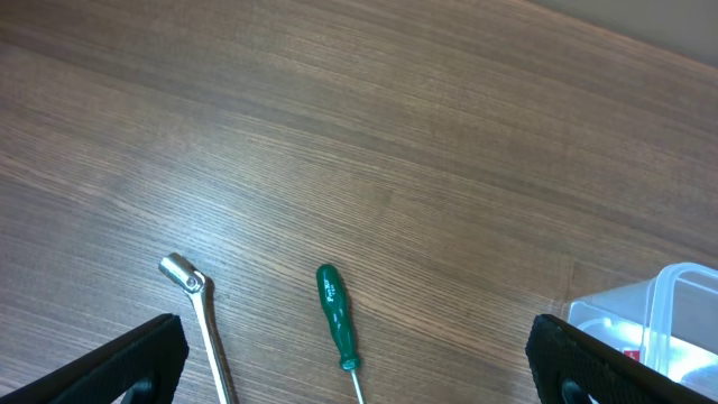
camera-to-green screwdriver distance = 258mm
